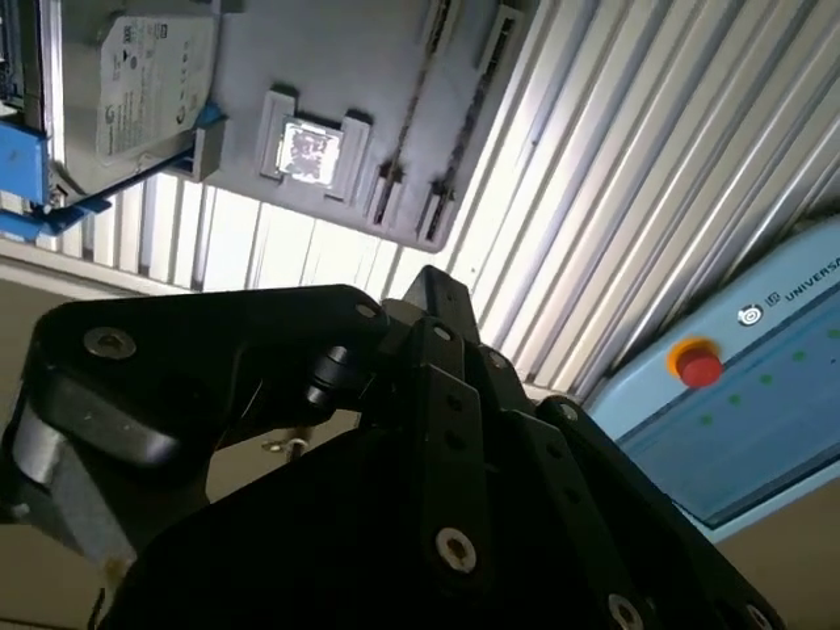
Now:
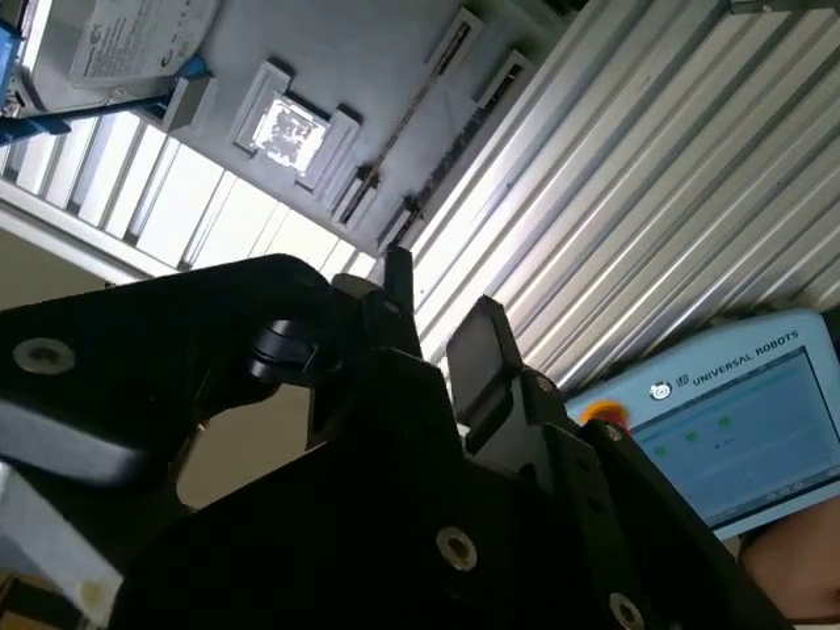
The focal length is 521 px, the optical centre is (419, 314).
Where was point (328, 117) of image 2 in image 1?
[339, 126]
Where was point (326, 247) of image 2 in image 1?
[370, 250]
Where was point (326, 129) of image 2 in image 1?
[340, 138]
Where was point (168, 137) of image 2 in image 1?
[204, 186]
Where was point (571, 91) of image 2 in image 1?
[574, 27]
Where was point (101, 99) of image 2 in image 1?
[132, 169]
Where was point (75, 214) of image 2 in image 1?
[146, 275]
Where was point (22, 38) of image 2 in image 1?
[48, 138]
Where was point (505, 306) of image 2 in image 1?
[562, 264]
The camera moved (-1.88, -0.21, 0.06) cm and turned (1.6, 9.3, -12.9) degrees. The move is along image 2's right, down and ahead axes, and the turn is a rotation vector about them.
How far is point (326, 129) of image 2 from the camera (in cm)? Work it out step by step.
Same point in image 1: (340, 138)
Lens distortion: small
With the camera's turn undone = (340, 138) rotated by (-1.6, -9.3, 12.9) degrees = (294, 126)
Disparity in x = 294 - 326 = -32 px
Pixels from centre = 294 - 419 = -125 px
Depth = (focal length × move right - pixels from centre × move ahead) / disparity = (521 × (-1.88) - (-125) × 0.06) / (-32) = (-979.48 - (-7.5)) / (-32) = -971.98 / (-32) = 30.4 cm
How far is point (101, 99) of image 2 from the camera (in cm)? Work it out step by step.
Same point in image 1: (132, 169)
Lens distortion: small
With the camera's turn undone = (132, 169) rotated by (-1.6, -9.3, 12.9) degrees = (58, 94)
Disparity in x = 58 - 101 = -43 px
Pixels from centre = 58 - 419 = -361 px
Depth = (focal length × move right - pixels from centre × move ahead) / disparity = (521 × (-1.88) - (-361) × 0.06) / (-43) = (-979.48 - (-21.66)) / (-43) = -957.82 / (-43) = 22.3 cm
